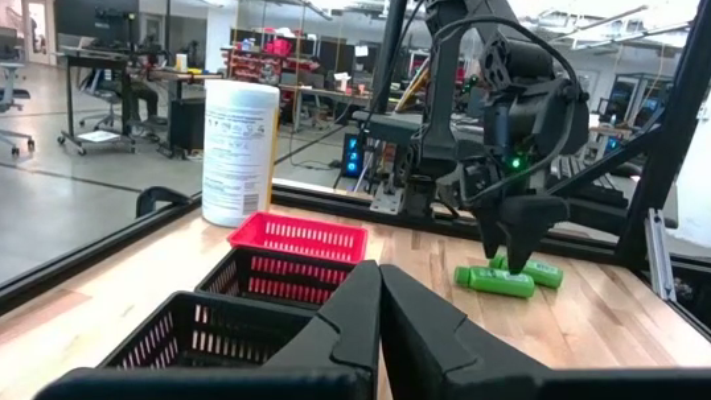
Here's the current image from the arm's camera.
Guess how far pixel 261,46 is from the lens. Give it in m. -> 4.03
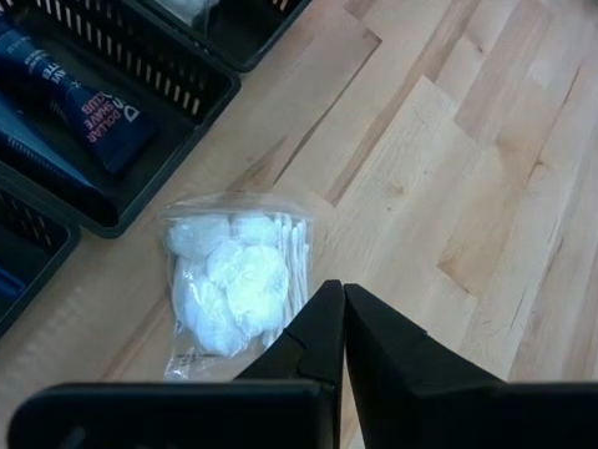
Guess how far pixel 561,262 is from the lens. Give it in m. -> 0.34
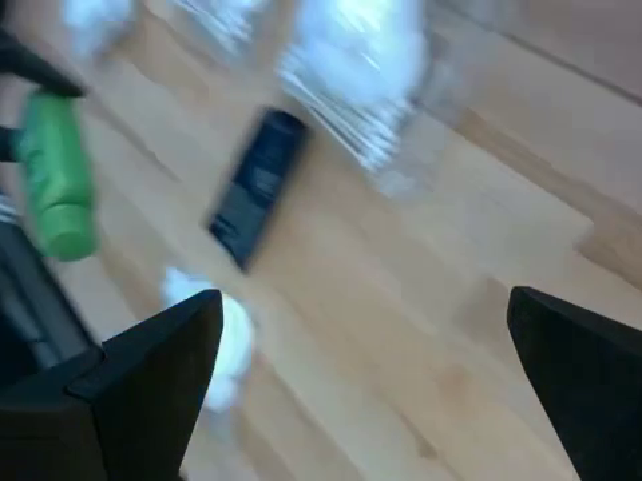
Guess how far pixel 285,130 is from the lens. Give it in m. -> 0.24
